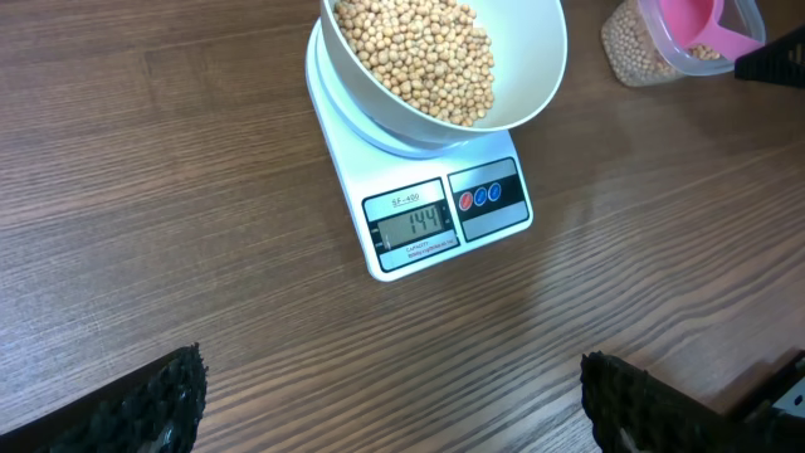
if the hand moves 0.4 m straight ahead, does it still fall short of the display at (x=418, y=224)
No
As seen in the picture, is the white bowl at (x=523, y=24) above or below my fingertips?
In the picture, the white bowl at (x=523, y=24) is above the fingertips.
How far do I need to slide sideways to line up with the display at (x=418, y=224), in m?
Roughly 0.010 m to the right for the display at (x=418, y=224).
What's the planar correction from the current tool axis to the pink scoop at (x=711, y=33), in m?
To line the gripper up with the pink scoop at (x=711, y=33) in its own frame, it should move 0.273 m to the right and 0.069 m up.
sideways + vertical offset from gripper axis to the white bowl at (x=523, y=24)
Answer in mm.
The alignment correction needed for the white bowl at (x=523, y=24) in the end effector's frame is 88 mm to the right and 75 mm up.
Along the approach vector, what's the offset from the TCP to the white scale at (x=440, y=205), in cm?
21.7 cm.
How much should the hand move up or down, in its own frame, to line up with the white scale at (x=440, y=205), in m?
For the arm to point straight at the white scale at (x=440, y=205), its up/down shift in the tool frame is 0.050 m down.
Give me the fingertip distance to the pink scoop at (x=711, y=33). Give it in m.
Approximately 0.433 m.
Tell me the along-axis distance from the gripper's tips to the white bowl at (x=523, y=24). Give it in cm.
26.4 cm along the approach axis.
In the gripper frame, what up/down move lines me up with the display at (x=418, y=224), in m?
In gripper coordinates, the vertical correction needed to align with the display at (x=418, y=224) is 0.059 m down.
